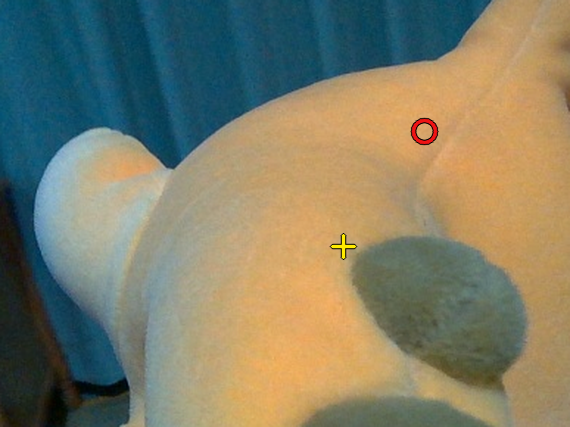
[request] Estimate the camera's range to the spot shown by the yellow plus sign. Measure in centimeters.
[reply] 7.2cm
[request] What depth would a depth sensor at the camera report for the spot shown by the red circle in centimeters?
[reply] 12.3cm
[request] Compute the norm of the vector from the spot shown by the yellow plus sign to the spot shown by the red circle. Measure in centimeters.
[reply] 5.9cm
